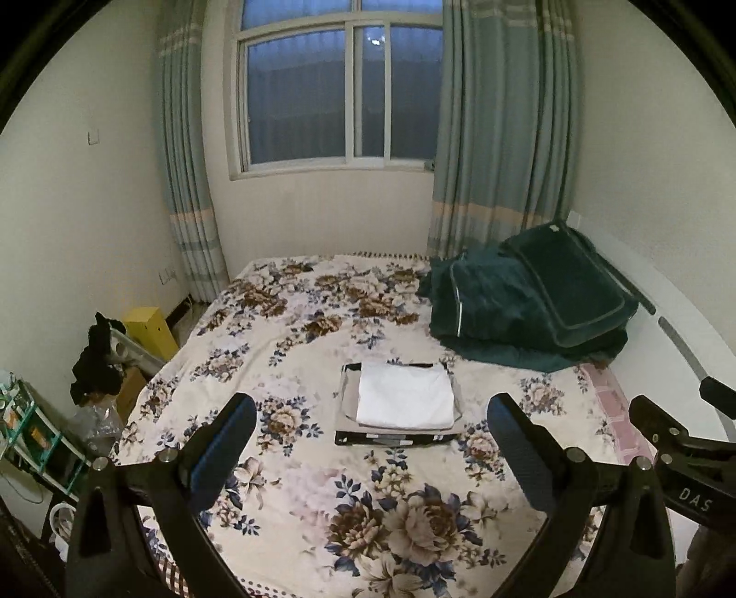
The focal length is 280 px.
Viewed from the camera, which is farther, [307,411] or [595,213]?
[595,213]

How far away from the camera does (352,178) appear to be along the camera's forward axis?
1.558 metres

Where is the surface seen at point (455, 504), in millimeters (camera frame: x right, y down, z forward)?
(214, 485, 551)

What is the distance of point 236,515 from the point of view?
1.610 feet

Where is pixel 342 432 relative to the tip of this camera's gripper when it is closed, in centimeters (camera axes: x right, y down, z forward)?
(-6.7, 26.7, 51.1)

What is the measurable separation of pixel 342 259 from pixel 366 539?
1.334m

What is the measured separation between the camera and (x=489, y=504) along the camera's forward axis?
53.8cm

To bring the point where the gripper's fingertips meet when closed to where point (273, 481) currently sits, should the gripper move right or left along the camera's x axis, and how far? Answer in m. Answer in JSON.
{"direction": "left", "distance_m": 0.241}

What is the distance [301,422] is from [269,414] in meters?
0.102

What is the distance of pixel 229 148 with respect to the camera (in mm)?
1503

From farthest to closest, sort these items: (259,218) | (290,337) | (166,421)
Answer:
(259,218) > (290,337) > (166,421)

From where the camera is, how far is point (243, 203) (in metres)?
1.692

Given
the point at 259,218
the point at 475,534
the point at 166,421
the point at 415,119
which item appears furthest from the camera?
the point at 259,218

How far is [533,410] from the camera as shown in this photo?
760 mm

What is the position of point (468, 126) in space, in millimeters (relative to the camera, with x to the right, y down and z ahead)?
(547, -1004, 1233)

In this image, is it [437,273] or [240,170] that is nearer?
[437,273]

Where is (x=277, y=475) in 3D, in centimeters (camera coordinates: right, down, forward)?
(-23.5, 42.6, 60.3)

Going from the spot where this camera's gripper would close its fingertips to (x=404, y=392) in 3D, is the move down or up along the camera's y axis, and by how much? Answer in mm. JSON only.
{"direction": "down", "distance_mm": 159}

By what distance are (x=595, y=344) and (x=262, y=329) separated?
1299mm

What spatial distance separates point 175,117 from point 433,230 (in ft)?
6.097

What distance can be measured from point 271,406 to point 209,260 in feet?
4.883

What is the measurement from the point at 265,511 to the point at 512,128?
6.497ft

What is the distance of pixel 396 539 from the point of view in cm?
47.7

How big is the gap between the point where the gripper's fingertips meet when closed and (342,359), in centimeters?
84.6

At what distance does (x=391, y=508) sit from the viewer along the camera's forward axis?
0.550 metres

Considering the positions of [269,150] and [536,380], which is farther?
[269,150]

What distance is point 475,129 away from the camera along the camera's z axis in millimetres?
1260
